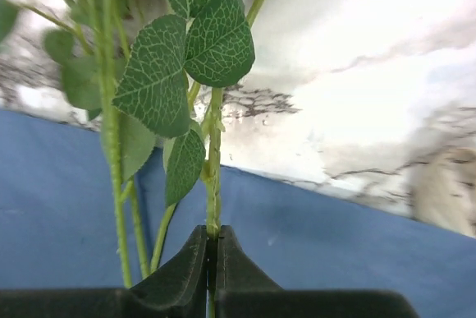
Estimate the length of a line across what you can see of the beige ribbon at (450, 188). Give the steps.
Physical span ≈ 4.8 cm
Edge pixels: (450, 149), (450, 229)
Span in the image = 229 − 149 = 80 px
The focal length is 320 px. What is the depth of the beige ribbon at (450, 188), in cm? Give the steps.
Depth = focal length × physical span / span in the image = 320 × 4.8 / 80 = 19.2 cm
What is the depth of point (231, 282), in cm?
8.3
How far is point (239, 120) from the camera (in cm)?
19.8
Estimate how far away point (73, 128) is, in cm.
21.5
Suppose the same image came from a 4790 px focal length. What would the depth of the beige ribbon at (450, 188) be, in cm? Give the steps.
Depth = focal length × physical span / span in the image = 4790 × 4.8 / 80 = 287.4 cm
